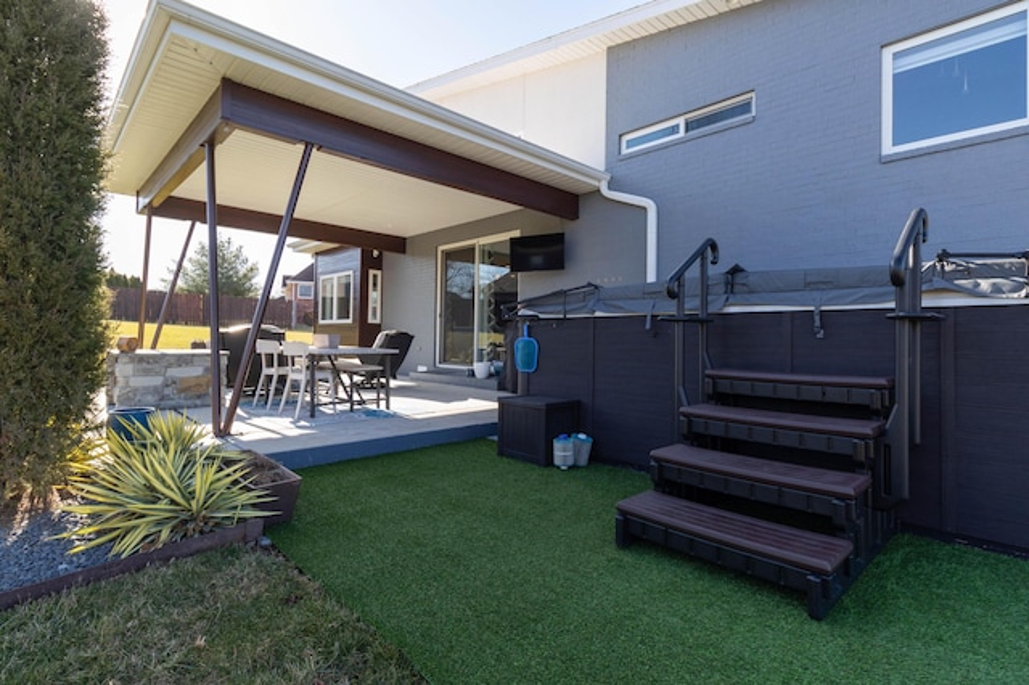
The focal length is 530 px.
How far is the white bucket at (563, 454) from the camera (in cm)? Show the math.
Edge pixels: (563, 434), (563, 470)
Actual size ≈ 28.8 cm
Apparent size = 470 - 434 = 36 px
Depth = focal length × actual size / apparent size = 530 × 28.8 / 36 = 424.0 cm
